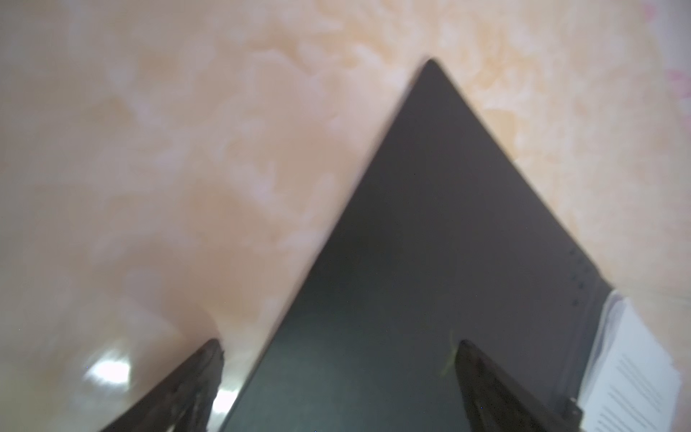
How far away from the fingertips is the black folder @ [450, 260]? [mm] roughly 85 millimetres
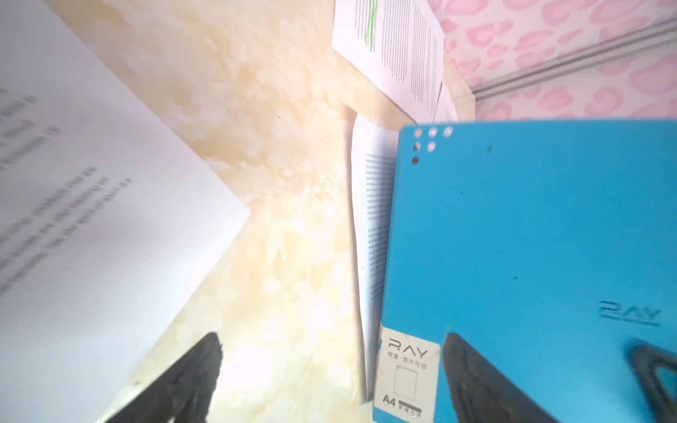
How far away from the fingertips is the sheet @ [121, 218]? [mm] roughly 120 millimetres
